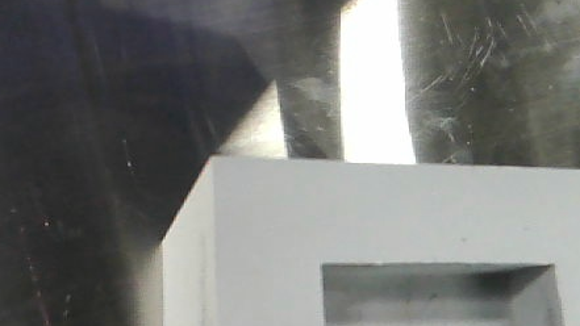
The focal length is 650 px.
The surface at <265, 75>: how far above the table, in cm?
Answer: 0
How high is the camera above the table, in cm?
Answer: 20
